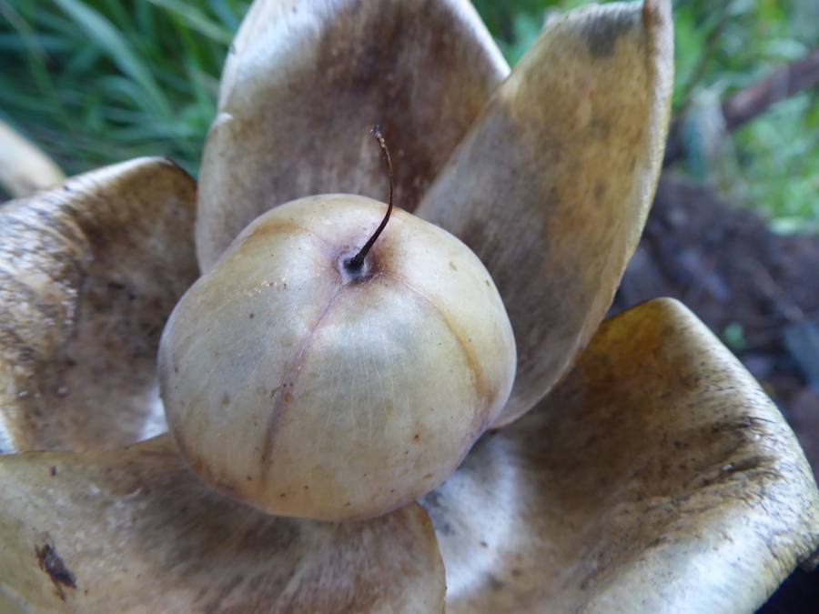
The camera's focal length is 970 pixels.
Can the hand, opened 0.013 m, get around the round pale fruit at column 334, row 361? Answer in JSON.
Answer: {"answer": false}
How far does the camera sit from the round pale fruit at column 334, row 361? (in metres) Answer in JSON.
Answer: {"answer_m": 0.083}
